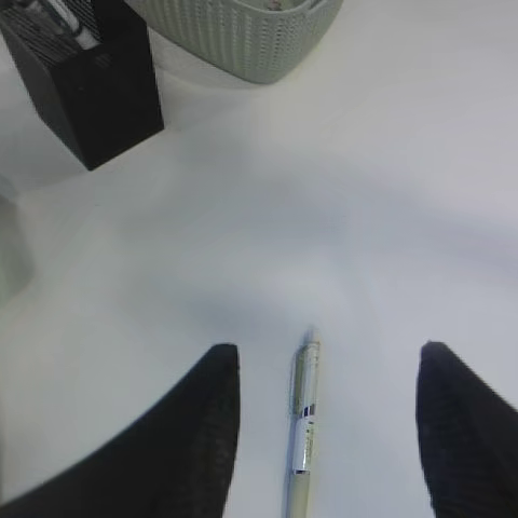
Please give the three-axis offset from the jaws to the basket at (258, 43). Answer in inches. 2.1 inches left, 2.6 inches up, 14.2 inches forward
Give the lateral move that would center the gripper on the pen at (309, 355). Answer in inches. 0.4 inches left
Along the viewing direction, how far away is the pen at (309, 355) in inches? about 14.5 inches
